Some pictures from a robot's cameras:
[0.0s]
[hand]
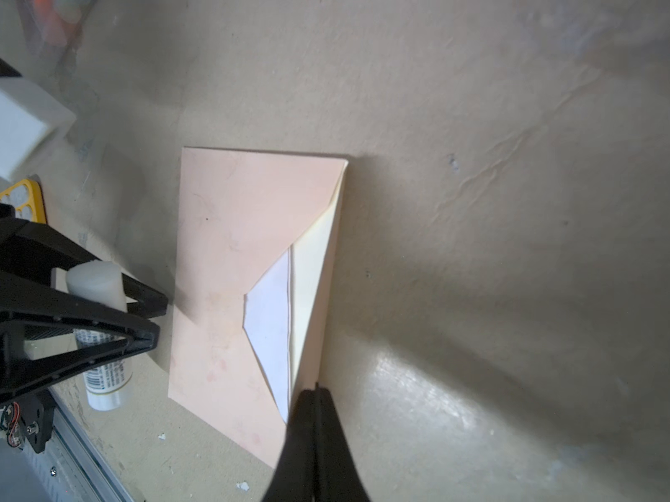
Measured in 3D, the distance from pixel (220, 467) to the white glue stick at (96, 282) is 13.3 cm.
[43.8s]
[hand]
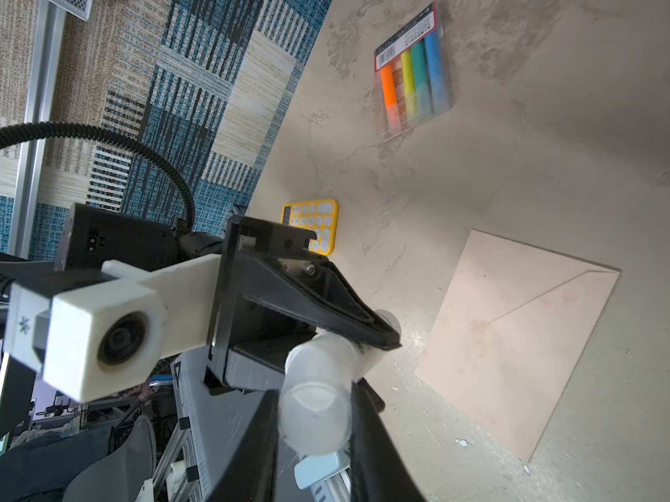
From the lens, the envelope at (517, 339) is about 26.3 cm away.
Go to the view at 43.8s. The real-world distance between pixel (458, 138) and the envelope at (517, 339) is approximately 20.4 cm.
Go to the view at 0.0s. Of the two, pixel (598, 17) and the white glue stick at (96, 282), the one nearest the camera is pixel (598, 17).
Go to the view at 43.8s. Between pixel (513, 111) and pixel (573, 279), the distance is 16.1 cm.
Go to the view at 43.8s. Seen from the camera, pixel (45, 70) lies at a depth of 42.3 cm.
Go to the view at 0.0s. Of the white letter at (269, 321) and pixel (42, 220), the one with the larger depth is pixel (42, 220).
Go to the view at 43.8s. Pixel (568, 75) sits 26.4 cm from the camera.
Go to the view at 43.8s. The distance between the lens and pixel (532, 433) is 24.8 cm.
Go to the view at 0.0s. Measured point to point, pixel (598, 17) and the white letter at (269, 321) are 16.4 cm apart.
